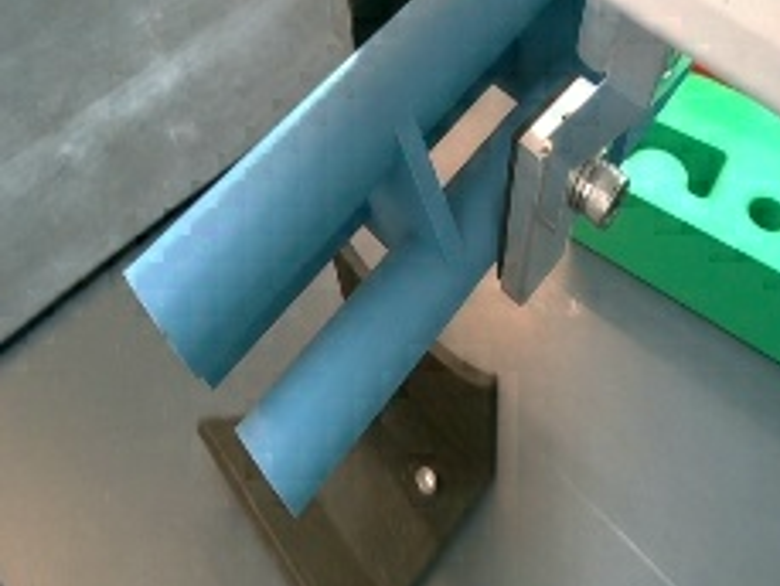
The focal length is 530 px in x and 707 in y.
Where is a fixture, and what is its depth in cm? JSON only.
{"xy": [369, 509], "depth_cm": 28.1}
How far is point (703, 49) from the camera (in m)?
0.066
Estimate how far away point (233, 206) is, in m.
0.102
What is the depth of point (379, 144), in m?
0.112
